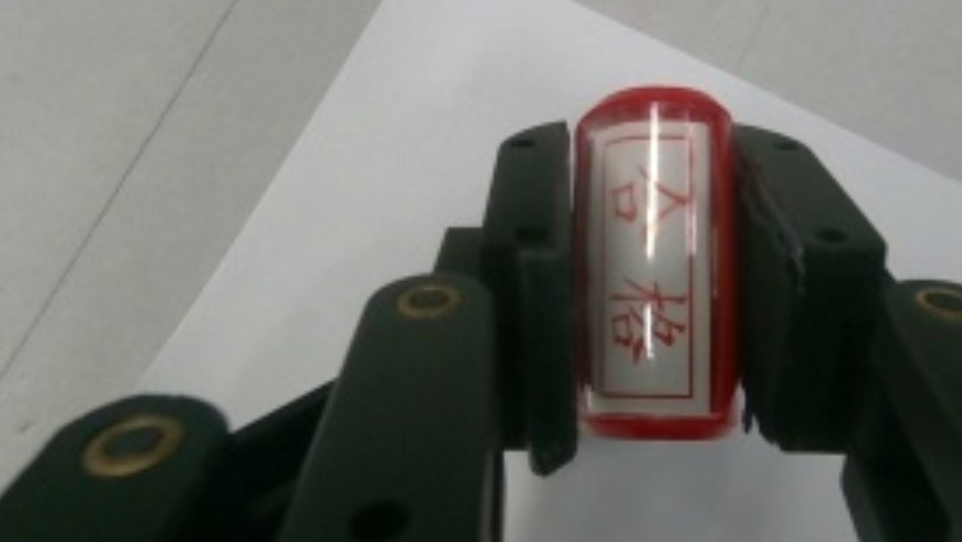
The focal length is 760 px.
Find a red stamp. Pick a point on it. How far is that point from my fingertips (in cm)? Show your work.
Where the fingertips would meet: pixel (628, 229), depth ≈ 10.8 cm
Red stamp: pixel (655, 277), depth ≈ 10.0 cm
Forward = object depth - fingertip depth = 10.0 - 10.8 = -0.8 cm
Right of the fingertips ≈ 0.3 cm
Down from the fingertips ≈ 0.7 cm
Straight-line distance = sqrt(forward^2 + right^2 + down^2) = sqrt((-0.8)^2 + 0.3^2 + 0.7^2) = 1.1 cm
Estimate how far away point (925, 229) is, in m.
0.143
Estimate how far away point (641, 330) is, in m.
0.099
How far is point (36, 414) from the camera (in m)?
0.130
